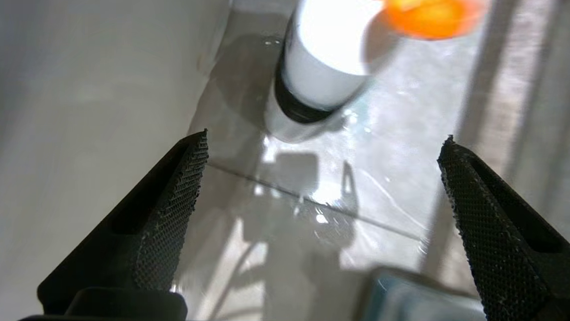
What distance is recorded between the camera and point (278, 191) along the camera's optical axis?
0.360m

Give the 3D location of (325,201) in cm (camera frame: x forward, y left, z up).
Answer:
(36.1, -4.5, -4.6)

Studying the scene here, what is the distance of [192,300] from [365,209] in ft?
0.697

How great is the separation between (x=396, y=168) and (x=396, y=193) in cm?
2.9

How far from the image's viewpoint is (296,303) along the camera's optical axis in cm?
35.3

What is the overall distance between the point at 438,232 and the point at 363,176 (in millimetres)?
108

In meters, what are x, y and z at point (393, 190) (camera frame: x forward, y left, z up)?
(0.366, -0.125, -0.034)

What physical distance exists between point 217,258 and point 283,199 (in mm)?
95

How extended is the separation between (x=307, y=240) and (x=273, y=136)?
4.91 inches

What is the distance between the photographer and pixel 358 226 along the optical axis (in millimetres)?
361

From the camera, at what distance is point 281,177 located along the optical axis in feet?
1.184

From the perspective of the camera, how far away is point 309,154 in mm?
364

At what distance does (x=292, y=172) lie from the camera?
1.187 feet

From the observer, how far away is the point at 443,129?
381mm

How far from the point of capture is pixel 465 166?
0.099 meters

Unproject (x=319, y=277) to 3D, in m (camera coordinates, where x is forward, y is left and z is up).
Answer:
(0.356, -0.038, -0.130)

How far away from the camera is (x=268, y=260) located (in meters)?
0.352
